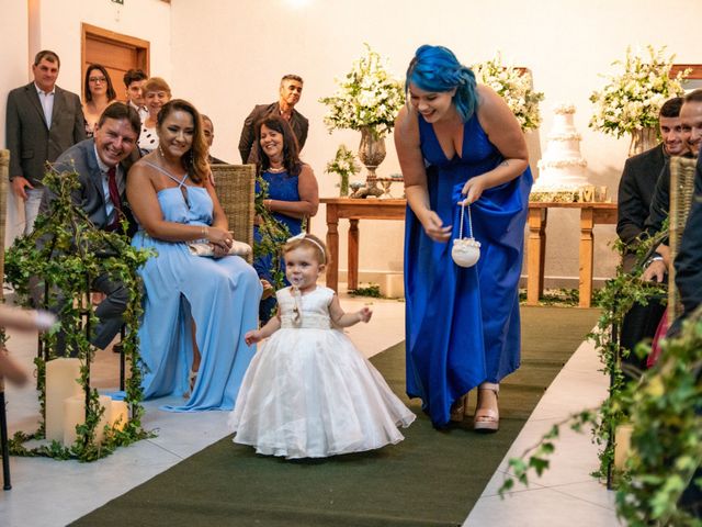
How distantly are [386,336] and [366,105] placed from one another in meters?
2.50

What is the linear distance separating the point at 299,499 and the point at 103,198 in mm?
2215

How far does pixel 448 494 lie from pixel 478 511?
18 cm

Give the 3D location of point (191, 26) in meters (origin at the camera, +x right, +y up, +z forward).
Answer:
(-1.63, 2.41, 10.98)

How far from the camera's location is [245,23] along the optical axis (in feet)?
35.4

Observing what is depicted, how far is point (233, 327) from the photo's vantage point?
4754 millimetres

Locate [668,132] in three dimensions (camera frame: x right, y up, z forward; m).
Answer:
(1.49, 0.61, 5.05)

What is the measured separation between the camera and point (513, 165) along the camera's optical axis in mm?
4180

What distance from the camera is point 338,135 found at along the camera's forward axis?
415 inches

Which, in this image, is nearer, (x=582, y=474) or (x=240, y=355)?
(x=582, y=474)

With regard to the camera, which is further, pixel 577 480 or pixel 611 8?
pixel 611 8

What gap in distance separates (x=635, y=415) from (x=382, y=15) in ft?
31.1

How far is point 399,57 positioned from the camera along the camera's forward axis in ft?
33.6

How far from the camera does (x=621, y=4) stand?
9680 millimetres

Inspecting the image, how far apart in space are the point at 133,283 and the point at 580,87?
6.74m

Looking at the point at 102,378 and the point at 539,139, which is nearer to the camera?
the point at 102,378

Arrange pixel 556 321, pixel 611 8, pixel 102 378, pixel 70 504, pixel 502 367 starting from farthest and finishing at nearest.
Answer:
1. pixel 611 8
2. pixel 556 321
3. pixel 102 378
4. pixel 502 367
5. pixel 70 504

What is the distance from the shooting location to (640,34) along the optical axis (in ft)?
31.6

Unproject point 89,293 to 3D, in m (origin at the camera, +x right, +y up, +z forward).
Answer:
(-0.91, -0.10, 3.74)

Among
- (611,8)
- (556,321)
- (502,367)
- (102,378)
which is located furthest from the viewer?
(611,8)

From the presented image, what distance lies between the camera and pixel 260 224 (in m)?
5.89

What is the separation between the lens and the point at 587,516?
3.10 metres

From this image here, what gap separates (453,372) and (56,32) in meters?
6.15
